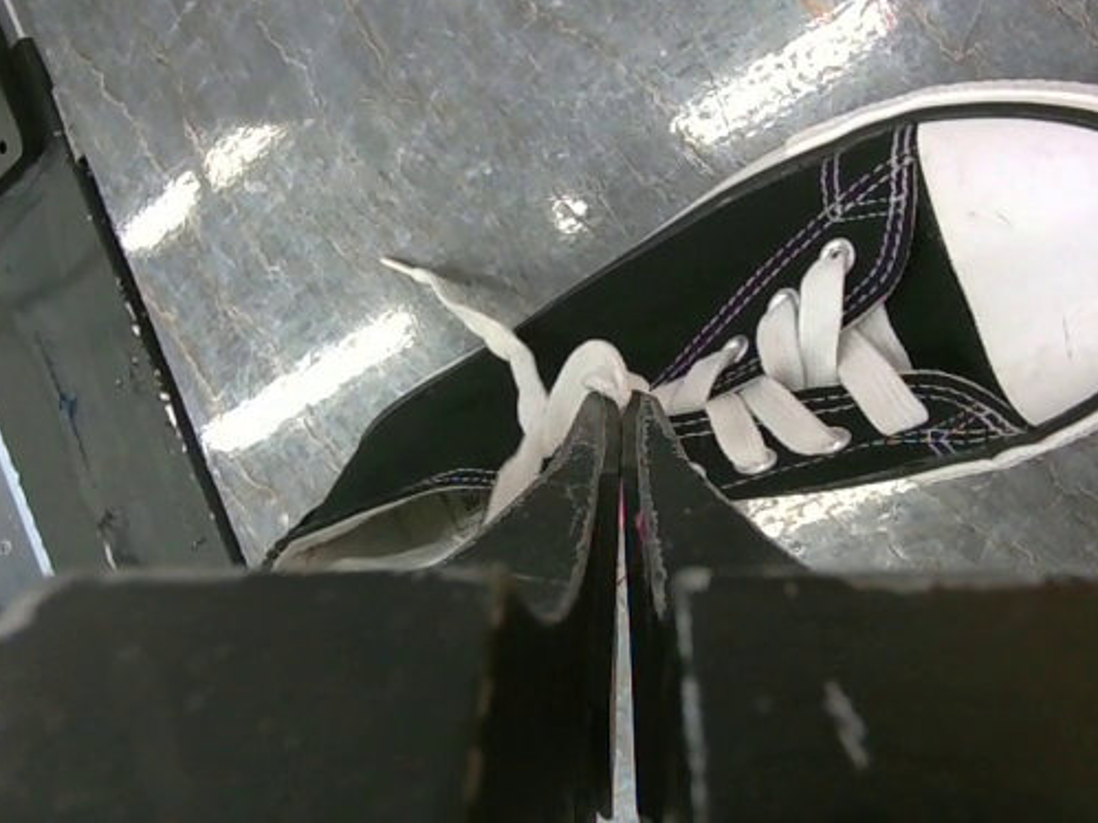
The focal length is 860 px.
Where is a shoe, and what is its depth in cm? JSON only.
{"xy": [945, 284], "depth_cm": 18.1}
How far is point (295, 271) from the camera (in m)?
0.324
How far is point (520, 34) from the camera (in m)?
0.272
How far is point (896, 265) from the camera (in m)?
0.184
